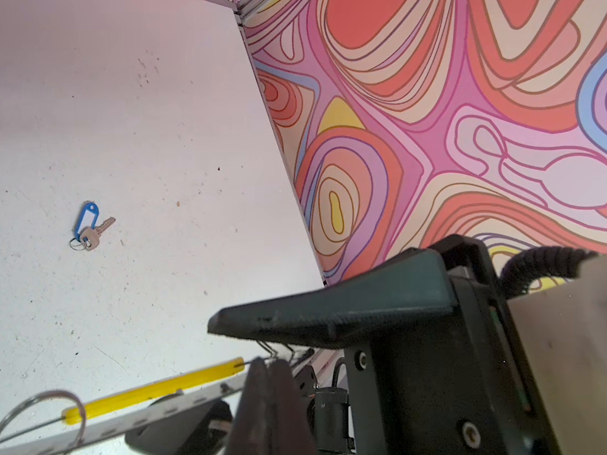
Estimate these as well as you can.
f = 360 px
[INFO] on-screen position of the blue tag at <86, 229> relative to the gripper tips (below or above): above
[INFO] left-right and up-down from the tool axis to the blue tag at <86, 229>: 22.3 cm to the left; 17.3 cm down
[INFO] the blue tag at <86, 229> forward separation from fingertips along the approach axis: 32.3 cm
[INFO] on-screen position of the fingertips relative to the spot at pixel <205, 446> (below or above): above
